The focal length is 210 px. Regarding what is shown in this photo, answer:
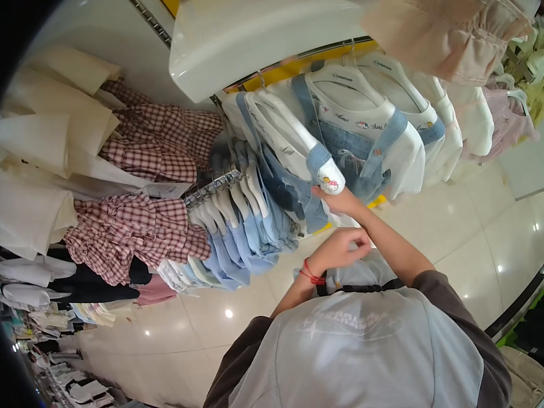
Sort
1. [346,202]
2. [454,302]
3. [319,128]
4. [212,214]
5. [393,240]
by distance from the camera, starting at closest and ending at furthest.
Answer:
1. [454,302]
2. [393,240]
3. [346,202]
4. [319,128]
5. [212,214]

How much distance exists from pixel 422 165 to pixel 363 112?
0.547 ft

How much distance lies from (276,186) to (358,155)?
0.333 meters

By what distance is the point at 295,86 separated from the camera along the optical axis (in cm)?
35.4

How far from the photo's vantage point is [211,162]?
0.664m

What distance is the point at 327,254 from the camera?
14.53 inches

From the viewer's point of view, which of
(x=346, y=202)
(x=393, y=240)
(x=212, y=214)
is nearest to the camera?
(x=393, y=240)

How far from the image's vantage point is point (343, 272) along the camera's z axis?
41.7cm

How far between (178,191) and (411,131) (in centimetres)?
48.3

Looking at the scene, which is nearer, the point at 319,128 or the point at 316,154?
the point at 316,154

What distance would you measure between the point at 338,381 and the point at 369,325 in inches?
3.89

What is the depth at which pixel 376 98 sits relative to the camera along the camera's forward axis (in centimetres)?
27.8

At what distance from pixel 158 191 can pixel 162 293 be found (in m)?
1.102

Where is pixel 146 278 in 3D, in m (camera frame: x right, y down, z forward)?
(-0.584, 0.321, 0.783)

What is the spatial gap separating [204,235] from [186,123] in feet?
0.861

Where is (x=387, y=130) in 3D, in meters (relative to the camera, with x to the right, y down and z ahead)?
(0.200, -0.135, 0.316)

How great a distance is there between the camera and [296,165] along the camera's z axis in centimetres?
42.4

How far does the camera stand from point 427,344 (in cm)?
13.5

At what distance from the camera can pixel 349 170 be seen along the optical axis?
54.3 cm

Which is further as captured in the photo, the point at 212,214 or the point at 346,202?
the point at 212,214

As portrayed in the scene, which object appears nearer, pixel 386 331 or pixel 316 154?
pixel 386 331

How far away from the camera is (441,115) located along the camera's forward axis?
0.286 meters

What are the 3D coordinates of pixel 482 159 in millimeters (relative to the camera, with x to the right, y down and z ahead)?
(963, -230, 584)
